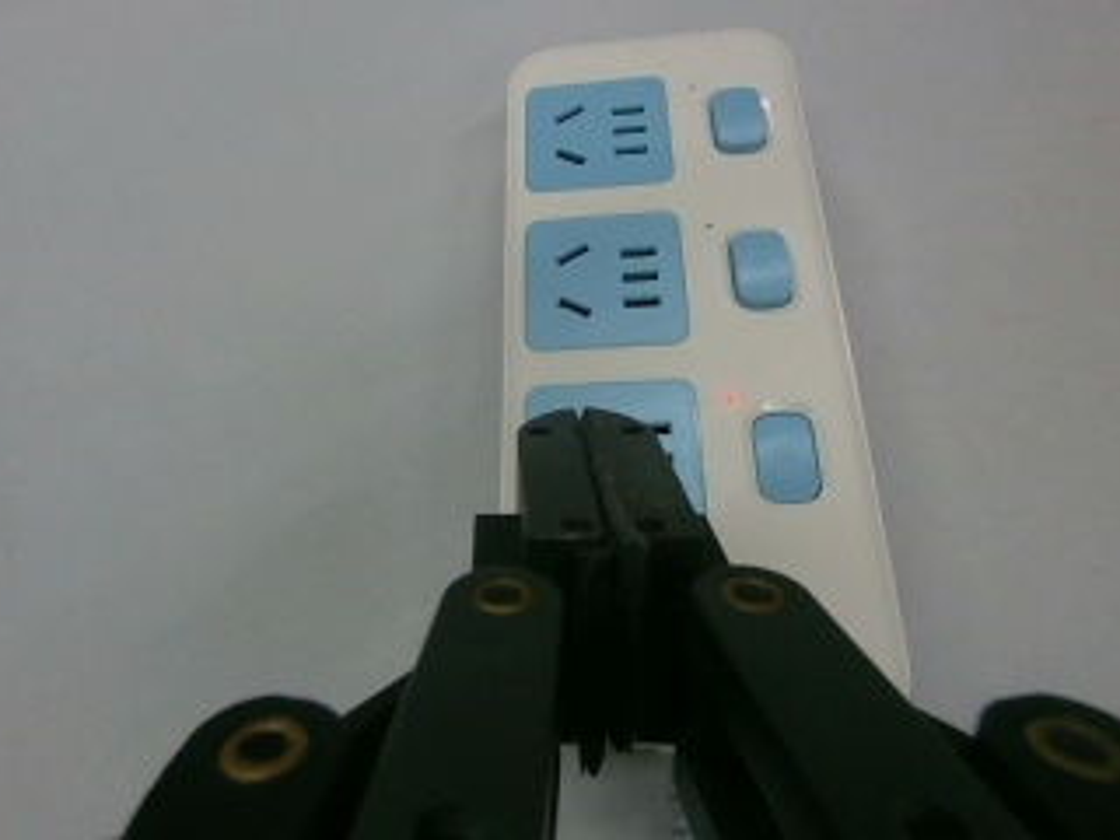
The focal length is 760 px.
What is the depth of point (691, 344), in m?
0.156
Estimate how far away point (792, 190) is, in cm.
16.8
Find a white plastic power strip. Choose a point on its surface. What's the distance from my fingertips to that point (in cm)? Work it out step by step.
Where the fingertips would meet: at (583, 470), depth ~ 11.4 cm
White plastic power strip: at (670, 281), depth ~ 16.3 cm
Ahead = object depth - fingertip depth = 16.3 - 11.4 = 4.9 cm
Right of the fingertips ~ 2.3 cm
Down from the fingertips ~ -3.7 cm
Straight-line distance = sqrt(ahead**2 + right**2 + down**2) = sqrt(4.9**2 + 2.3**2 + (-3.7)**2) = 6.6 cm
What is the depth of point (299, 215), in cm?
22.3
